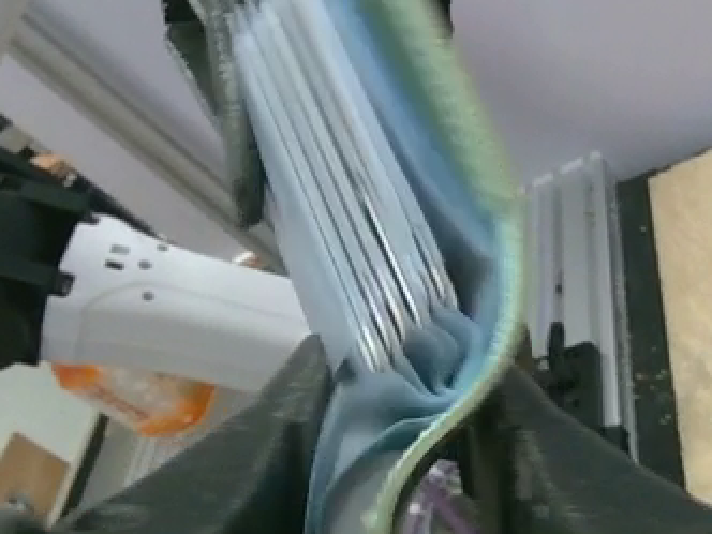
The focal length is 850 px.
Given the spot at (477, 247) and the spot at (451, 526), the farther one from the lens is the spot at (451, 526).
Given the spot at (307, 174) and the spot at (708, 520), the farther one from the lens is the spot at (307, 174).
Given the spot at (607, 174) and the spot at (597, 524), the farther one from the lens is the spot at (607, 174).
